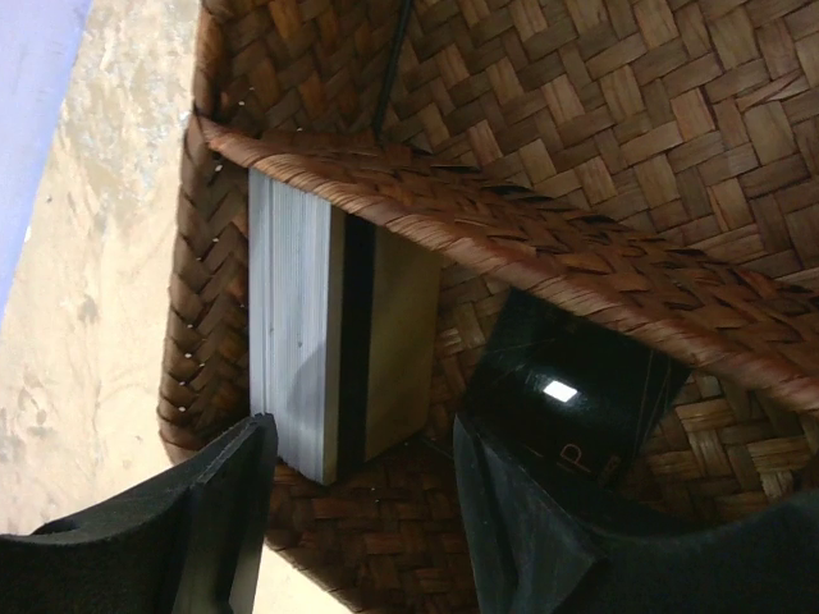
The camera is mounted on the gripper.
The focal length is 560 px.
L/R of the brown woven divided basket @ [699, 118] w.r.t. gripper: Right
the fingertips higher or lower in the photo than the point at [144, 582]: Higher
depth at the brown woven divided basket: 14 cm
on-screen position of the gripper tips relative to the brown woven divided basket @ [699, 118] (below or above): Below
